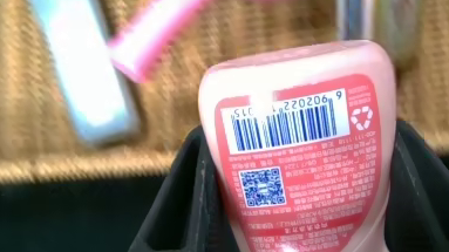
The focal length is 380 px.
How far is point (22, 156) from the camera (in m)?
0.238
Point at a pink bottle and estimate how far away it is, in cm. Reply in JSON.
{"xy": [299, 103], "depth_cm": 9.2}
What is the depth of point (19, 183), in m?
0.243
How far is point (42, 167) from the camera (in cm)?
17.4
